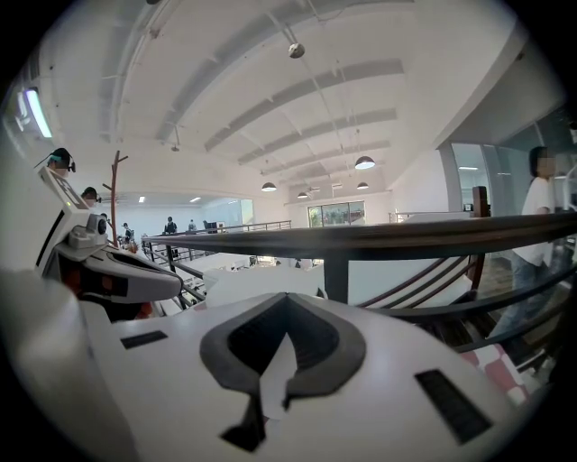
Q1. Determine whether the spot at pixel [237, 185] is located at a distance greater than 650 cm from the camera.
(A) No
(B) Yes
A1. A

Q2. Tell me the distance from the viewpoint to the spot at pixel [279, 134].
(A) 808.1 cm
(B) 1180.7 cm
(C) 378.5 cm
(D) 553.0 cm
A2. C

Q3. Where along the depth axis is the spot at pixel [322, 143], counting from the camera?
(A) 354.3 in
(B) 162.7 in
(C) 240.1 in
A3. B

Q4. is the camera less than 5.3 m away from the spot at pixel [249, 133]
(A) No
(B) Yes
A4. B

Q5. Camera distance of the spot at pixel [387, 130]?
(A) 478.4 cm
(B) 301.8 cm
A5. B

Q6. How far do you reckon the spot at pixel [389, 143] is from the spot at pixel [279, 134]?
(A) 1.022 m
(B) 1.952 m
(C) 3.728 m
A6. C

